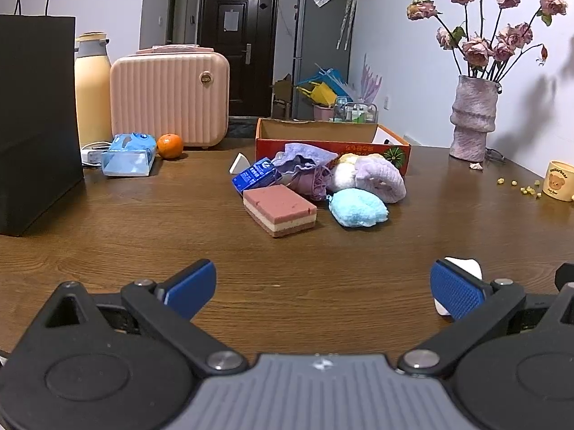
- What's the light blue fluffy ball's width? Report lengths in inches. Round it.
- 3 in
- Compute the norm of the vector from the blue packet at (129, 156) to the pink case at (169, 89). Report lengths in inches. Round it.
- 9 in
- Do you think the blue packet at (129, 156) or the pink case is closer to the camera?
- the blue packet
